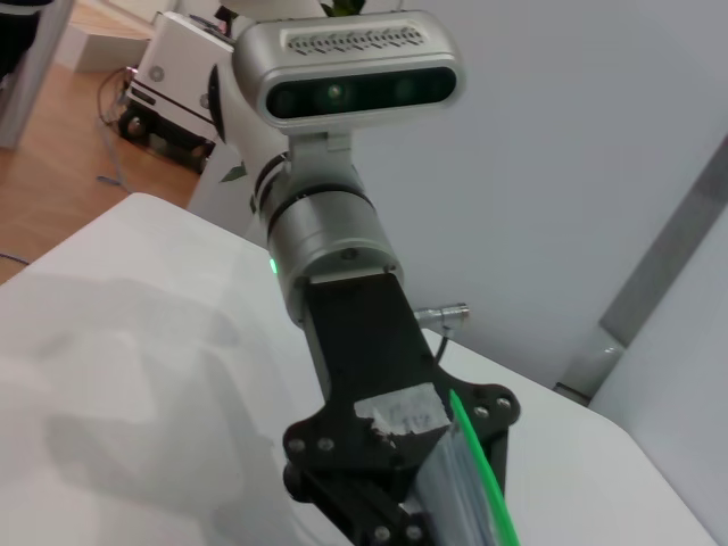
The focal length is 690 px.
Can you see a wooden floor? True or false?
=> true
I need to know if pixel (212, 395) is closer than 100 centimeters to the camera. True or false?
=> true
